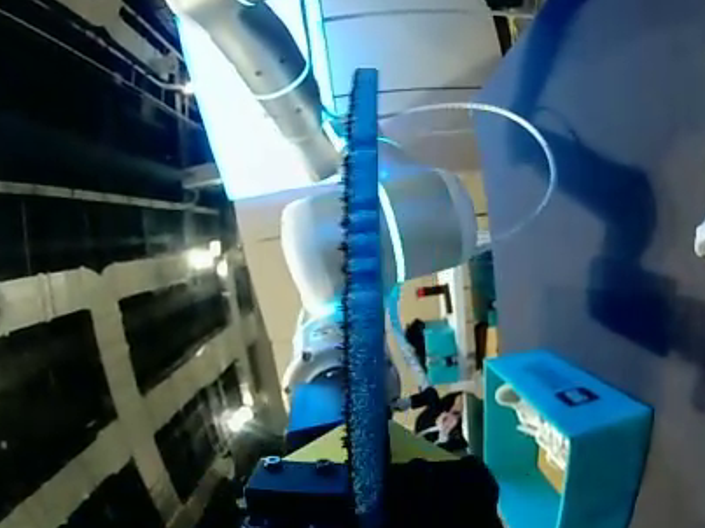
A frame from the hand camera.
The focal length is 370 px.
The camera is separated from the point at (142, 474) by 3.42 meters.
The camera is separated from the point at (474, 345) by 1.91 meters.
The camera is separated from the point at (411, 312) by 2.41 meters.
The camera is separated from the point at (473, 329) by 1.88 meters.
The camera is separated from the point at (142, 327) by 4.08 meters.
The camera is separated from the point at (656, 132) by 0.30 meters.
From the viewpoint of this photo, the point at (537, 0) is 1.52 meters away.
